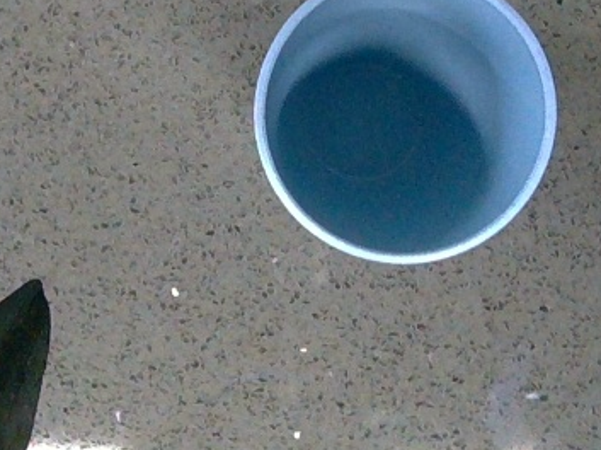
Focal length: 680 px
the blue cup distance from fingertips: 19.0cm
